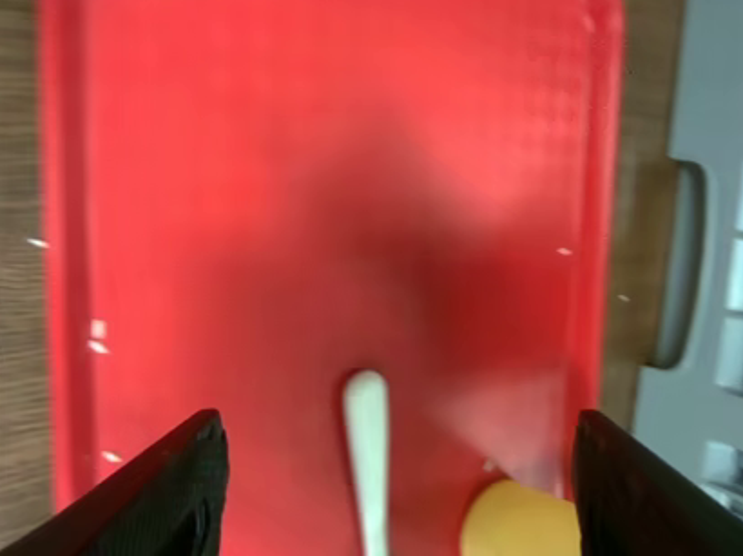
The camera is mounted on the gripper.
Prompt: the 3d offset from hand to the red tray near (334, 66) in hand frame
Answer in a sentence.
Response: That's 1.2 in to the left, 0.9 in up and 7.8 in forward.

